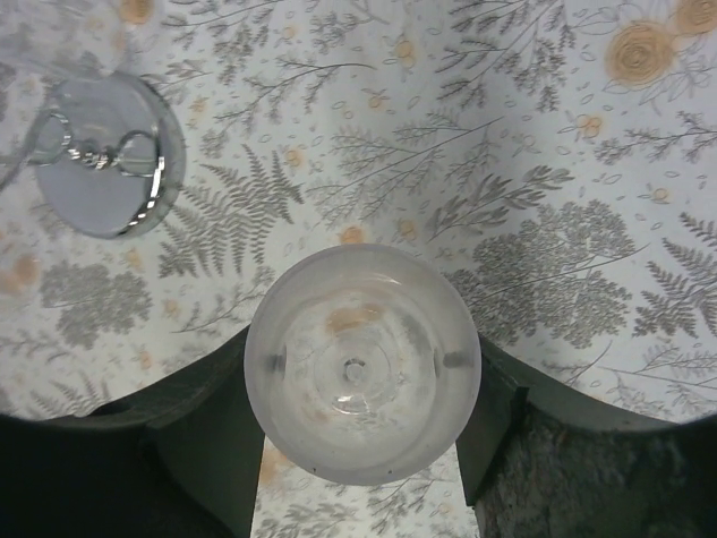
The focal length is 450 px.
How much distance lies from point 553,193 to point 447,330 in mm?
238

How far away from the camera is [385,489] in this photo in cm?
37.6

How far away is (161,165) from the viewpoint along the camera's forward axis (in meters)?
0.375

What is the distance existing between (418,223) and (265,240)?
0.424ft

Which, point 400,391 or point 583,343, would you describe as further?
point 583,343

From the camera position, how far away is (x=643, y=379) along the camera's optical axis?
0.314m

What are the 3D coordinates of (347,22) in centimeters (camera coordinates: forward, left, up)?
(33.6, 0.9, 18.7)

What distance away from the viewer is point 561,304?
32.2 centimetres

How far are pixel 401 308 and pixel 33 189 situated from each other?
461 mm

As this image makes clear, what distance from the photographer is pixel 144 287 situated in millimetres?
412

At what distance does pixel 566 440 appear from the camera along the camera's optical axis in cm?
6.2

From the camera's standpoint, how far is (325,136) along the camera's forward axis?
13.82 inches

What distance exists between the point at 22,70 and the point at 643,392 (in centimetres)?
59.9

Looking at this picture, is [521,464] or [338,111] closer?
[521,464]

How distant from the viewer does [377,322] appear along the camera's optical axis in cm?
12.1

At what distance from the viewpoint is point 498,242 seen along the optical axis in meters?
0.328

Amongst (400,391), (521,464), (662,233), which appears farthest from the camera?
(662,233)

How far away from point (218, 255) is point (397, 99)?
0.651 feet

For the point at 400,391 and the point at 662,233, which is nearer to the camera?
the point at 400,391

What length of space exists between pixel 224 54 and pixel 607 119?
0.972ft

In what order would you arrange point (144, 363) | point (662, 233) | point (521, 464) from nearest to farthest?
point (521, 464)
point (662, 233)
point (144, 363)

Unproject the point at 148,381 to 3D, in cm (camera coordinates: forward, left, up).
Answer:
(42.5, 20.2, -10.8)

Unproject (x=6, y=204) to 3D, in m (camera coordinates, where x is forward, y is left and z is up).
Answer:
(0.442, 0.352, 0.064)
